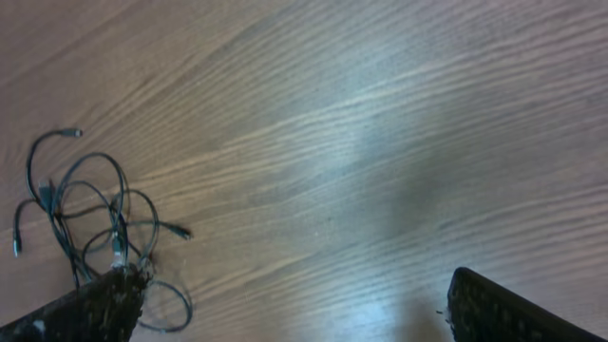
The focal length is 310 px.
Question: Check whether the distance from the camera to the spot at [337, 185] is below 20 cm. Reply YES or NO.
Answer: NO

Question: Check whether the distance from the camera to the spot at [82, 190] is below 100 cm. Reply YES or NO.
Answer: YES

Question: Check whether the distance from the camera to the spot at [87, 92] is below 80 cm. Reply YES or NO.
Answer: YES

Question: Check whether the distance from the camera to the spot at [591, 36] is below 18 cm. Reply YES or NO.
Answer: NO

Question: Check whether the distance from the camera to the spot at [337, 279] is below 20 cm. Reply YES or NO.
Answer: NO

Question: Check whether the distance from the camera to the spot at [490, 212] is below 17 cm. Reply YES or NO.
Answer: NO

